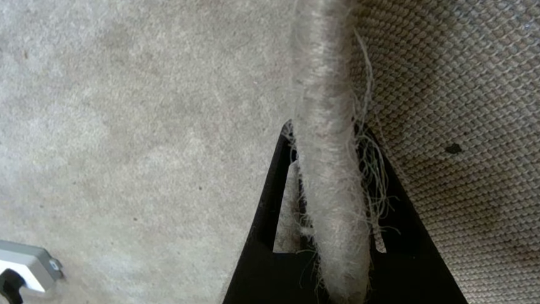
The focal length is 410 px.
1. From where this photo was taken, how far away is the point at (219, 277) (inches)? Roughly is fine. Reply in plain English.
That's 18 inches.
2. If I'm looking through this camera, how far away is the point at (140, 106) (inches)? Roughly is fine. Reply in plain English.
Roughly 14 inches.
3. Give me the range from the camera to the point at (160, 151). [inches] Roughly is fine. Reply in plain English.
It's 14 inches away.
4. What distance separates the point at (530, 112) from the camera (inches)? Roughly is fine. Reply in plain English.
Roughly 7 inches.
5. Give me the direct distance from the point at (160, 151) to the point at (530, 112). [inches] Roughly is fine. Reply in plain English.
Close to 11 inches.
6. Checking: how far is the point at (204, 135) from my camera right now (inches)? Roughly is fine. Reply in plain English.
Its depth is about 13 inches.
